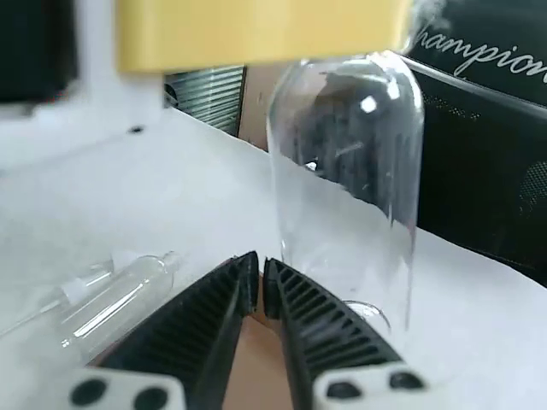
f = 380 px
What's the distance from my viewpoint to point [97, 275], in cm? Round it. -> ~34 centimetres.
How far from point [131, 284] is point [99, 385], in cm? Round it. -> ~29 centimetres.
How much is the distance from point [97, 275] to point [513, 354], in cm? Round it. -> ~39 centimetres.
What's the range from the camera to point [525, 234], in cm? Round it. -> ~53 centimetres.
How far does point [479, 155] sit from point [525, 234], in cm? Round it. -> ~15 centimetres.
